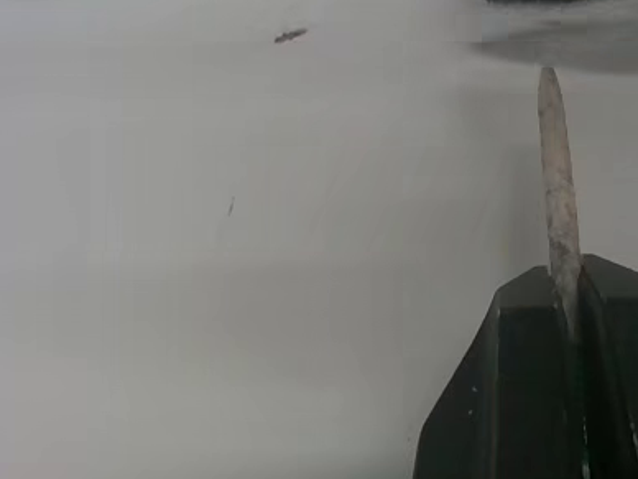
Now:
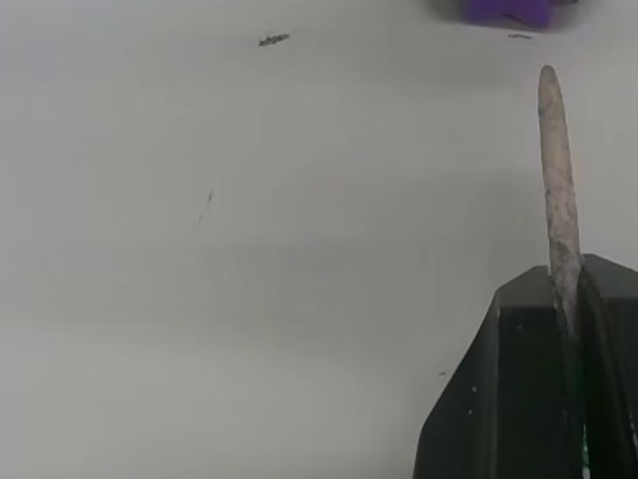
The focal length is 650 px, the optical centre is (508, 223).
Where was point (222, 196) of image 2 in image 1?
[241, 204]
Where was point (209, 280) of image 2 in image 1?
[231, 297]
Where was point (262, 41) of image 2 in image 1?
[277, 38]
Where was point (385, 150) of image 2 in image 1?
[416, 149]
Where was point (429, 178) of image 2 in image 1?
[466, 177]
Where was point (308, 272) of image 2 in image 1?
[339, 284]
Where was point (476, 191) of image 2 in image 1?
[517, 190]
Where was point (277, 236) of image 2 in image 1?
[302, 246]
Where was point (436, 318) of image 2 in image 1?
hidden
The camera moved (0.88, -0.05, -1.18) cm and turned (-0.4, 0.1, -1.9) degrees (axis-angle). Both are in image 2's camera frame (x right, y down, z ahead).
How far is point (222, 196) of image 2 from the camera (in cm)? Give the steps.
Same point in image 1: (241, 204)
Lens distortion: small
Without the rotation = (241, 204) rotated by (0.4, -0.1, 1.9) degrees = (240, 191)
Shift in x = 240 - 222 = 18 px
Pixels from centre = 240 - 508 = -268 px
Depth = (focal length × move right - pixels from centre × move ahead) / shift = (650 × 0.88 - (-268) × (-1.18)) / 18 = (572 - 316.24) / 18 = 255.76 / 18 = 14.2 cm
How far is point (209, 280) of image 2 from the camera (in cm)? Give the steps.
Same point in image 1: (231, 297)
Lens distortion: small
Without the rotation = (231, 297) rotated by (0.4, -0.1, 1.9) degrees = (228, 283)
Shift in x = 228 - 209 = 19 px
Pixels from centre = 228 - 508 = -280 px
Depth = (focal length × move right - pixels from centre × move ahead) / shift = (650 × 0.88 - (-280) × (-1.18)) / 19 = (572 - 330.4) / 19 = 241.6 / 19 = 12.7 cm
